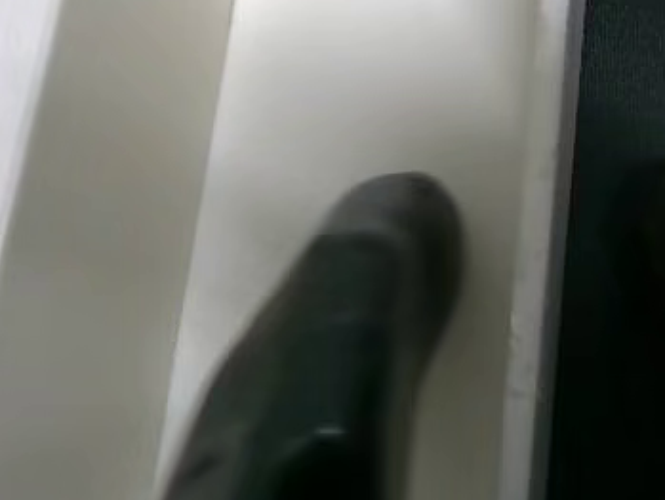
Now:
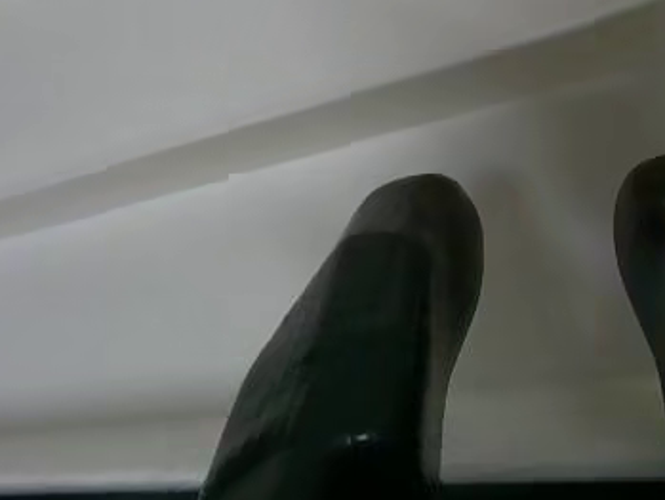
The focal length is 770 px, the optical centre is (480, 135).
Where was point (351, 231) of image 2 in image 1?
on the gripper
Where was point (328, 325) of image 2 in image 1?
on the gripper
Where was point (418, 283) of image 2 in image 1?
on the gripper
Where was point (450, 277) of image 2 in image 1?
on the gripper
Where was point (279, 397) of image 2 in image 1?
on the gripper
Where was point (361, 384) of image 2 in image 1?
on the gripper
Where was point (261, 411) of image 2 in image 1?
on the gripper
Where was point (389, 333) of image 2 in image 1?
on the gripper
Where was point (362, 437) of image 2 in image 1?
on the gripper
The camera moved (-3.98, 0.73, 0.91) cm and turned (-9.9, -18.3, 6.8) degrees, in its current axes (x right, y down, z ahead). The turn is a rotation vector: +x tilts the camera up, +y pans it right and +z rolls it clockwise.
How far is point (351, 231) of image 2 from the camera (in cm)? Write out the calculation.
In image 1: it moves with the camera, so can't triangulate
Estimated depth ~ 8.2 cm
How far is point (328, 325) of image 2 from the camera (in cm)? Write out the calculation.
In image 1: it moves with the camera, so can't triangulate
Estimated depth ~ 6.7 cm
